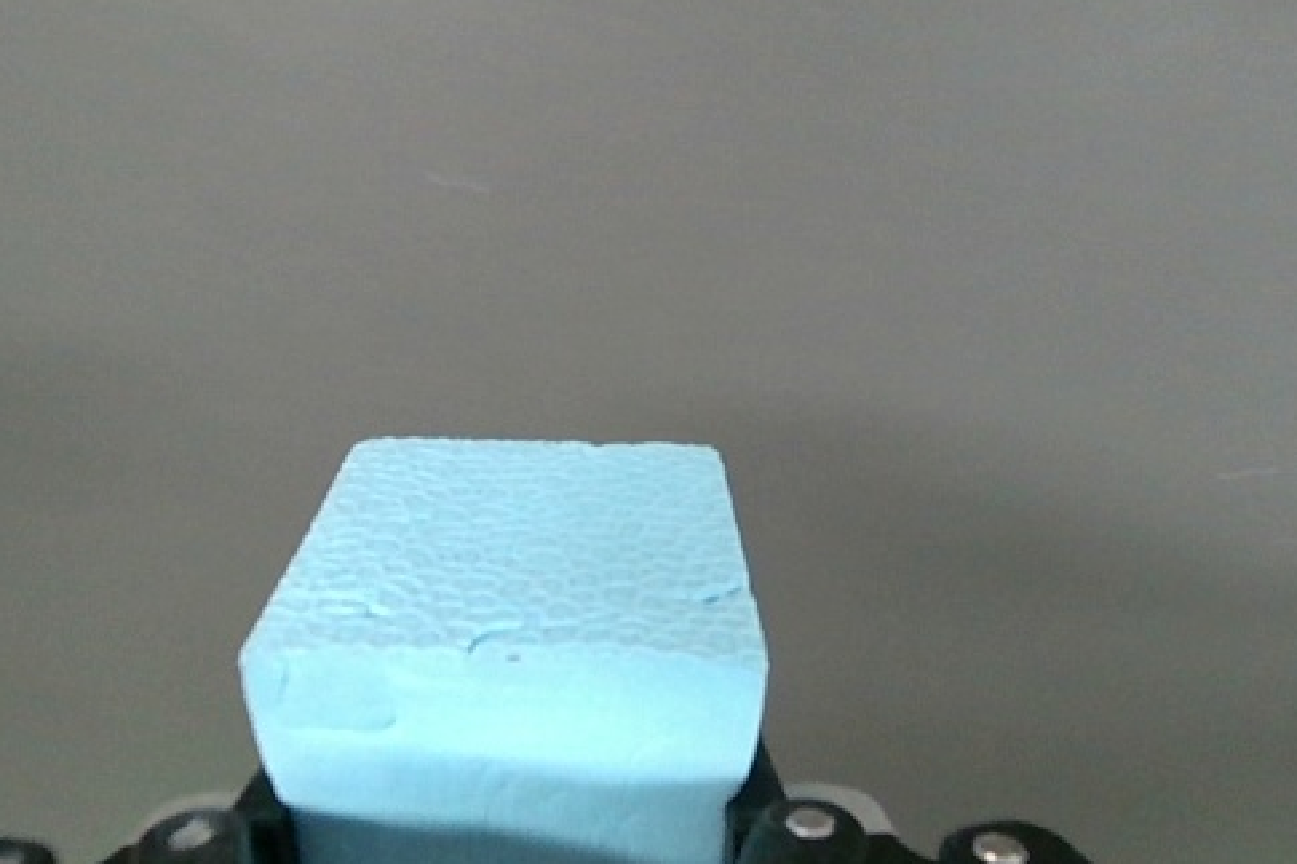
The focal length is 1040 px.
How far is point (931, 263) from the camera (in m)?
0.504
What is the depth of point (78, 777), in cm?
58.7
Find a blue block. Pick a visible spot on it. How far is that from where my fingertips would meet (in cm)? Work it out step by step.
Where the fingertips would meet: at (531, 780), depth ≈ 16.4 cm
Blue block: at (501, 659), depth ≈ 11.2 cm
Forward = object depth - fingertip depth = 11.2 - 16.4 = -5.2 cm
Right of the fingertips ≈ 0.0 cm
Down from the fingertips ≈ -3.3 cm
Straight-line distance = √(forward² + right² + down²) = √((-5.2)² + 0.0² + (-3.3)²) = 6.2 cm
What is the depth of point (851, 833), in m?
0.114
